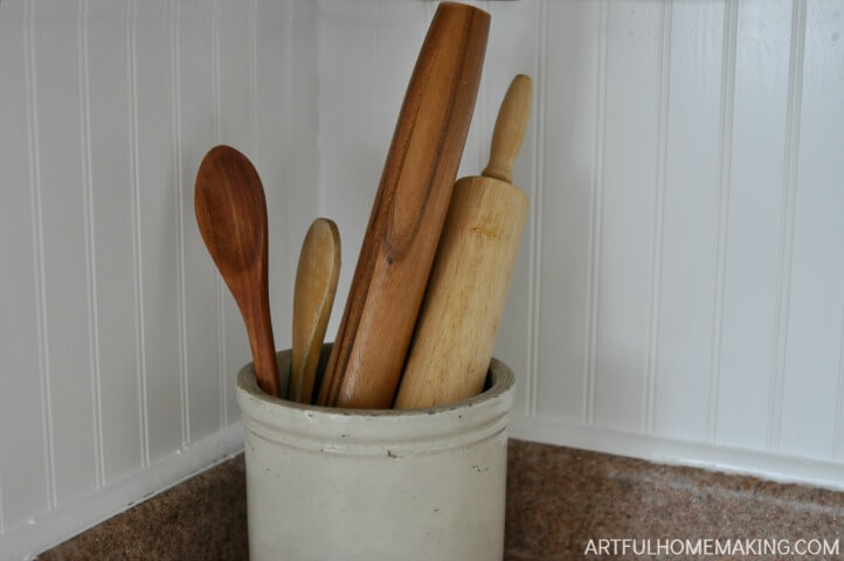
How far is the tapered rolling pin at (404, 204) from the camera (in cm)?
45.7
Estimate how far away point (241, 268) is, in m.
0.477
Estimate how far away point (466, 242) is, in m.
0.469
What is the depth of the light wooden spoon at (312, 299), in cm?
49.2
